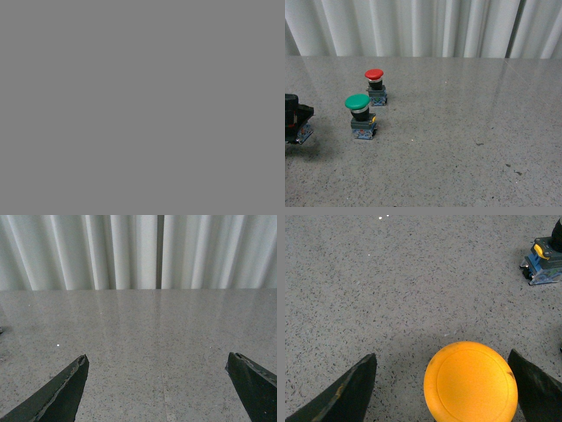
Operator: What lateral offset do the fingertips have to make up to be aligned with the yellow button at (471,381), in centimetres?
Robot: right 1.1 cm
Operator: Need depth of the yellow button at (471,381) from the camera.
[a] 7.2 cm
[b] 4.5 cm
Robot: [a] 7.2 cm
